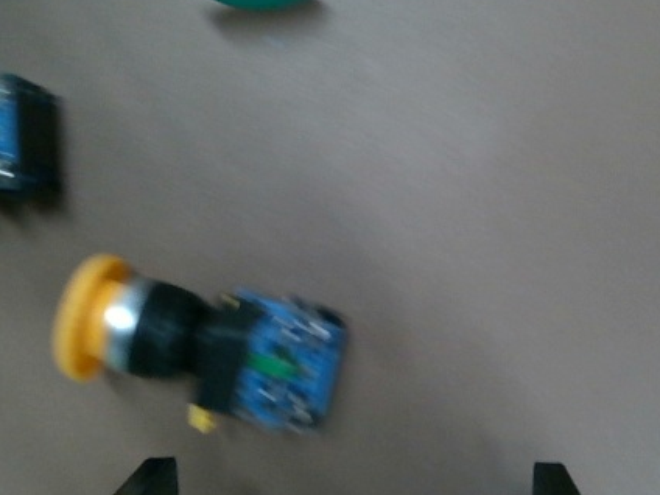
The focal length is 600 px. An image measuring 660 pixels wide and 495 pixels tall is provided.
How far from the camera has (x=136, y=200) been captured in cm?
21.0

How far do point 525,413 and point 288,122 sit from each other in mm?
128

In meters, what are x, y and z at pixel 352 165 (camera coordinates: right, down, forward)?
(0.008, -0.027, 0.203)

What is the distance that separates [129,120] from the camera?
0.21 meters

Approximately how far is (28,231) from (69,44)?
0.208 feet

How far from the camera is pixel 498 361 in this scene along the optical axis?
0.20m

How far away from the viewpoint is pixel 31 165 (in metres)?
0.19

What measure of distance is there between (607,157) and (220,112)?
0.13m

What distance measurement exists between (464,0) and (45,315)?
176 millimetres

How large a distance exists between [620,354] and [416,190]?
3.57 inches

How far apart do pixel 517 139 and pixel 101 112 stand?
139mm

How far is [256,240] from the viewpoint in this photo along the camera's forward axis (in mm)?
207

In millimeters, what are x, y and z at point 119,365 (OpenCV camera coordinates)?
(-61, 34, 183)

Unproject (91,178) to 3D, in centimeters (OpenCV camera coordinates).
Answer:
(-7.9, -2.3, 21.1)

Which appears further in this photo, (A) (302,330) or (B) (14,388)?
(B) (14,388)

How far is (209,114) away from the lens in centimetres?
20.7

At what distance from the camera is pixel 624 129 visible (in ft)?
0.64

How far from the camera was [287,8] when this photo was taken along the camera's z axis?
20.3 cm

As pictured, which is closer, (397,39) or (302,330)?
(302,330)

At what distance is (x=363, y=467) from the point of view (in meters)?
0.21
